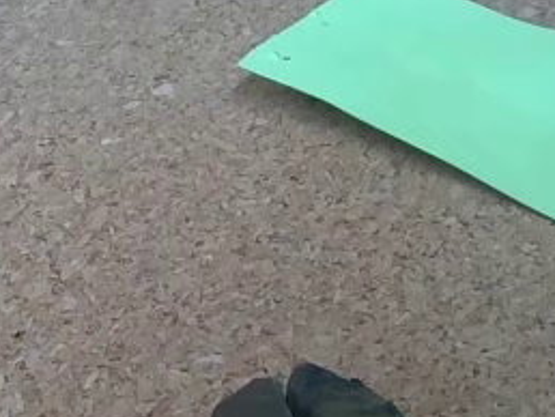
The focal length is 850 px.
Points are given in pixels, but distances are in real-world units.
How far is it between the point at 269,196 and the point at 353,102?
0.028 metres

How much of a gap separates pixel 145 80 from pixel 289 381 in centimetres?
7.8

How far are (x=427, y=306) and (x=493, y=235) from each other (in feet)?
0.061

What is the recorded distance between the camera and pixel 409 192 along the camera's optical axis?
5.38 inches

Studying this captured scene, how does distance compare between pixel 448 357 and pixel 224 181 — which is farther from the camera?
pixel 224 181

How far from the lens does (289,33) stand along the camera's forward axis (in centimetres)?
17.0

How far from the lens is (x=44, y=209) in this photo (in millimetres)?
133

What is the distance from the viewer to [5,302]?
118 millimetres

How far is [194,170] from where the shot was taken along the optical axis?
0.460ft

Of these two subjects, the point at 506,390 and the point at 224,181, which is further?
the point at 224,181

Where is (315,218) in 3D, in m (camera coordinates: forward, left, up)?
(0.132, -0.006, -0.002)

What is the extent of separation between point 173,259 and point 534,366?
53mm

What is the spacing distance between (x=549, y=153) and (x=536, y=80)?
0.021 metres

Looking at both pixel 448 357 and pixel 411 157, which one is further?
pixel 411 157

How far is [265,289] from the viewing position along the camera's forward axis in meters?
0.121

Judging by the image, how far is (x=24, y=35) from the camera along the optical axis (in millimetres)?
171

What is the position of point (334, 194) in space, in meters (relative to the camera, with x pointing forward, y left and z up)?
(0.136, -0.009, 0.002)

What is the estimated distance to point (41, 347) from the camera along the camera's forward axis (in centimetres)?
11.2

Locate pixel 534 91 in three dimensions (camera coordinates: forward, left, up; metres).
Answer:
(0.157, -0.045, 0.020)

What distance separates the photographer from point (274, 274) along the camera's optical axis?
0.123m

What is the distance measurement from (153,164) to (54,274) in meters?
0.028
